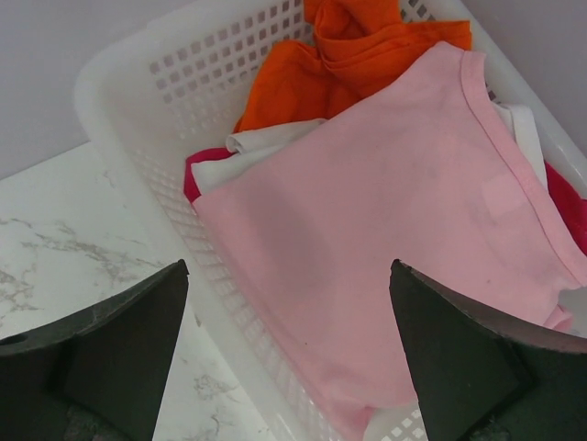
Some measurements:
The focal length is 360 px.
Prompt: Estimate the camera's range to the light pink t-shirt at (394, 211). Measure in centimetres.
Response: Around 24.4 centimetres.

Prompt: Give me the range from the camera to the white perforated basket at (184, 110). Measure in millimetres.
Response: Around 264 millimetres.

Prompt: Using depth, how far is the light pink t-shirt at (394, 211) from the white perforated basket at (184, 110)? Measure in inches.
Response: Around 6.6 inches.

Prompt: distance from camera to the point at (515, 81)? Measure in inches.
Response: Around 10.0 inches.

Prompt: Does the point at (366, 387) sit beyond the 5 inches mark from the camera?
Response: Yep.

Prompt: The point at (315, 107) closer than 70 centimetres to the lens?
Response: Yep.

